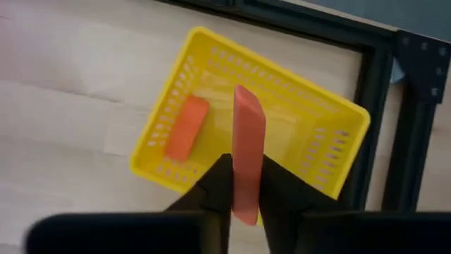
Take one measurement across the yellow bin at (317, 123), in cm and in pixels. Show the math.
Real span ≈ 15.3 cm
Opposite edges: (160, 96), (342, 184)
Span in pixels = √((342 - 160)² + (184 - 96)²) = 202 px
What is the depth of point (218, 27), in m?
0.218
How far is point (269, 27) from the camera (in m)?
0.220
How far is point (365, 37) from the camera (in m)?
0.220
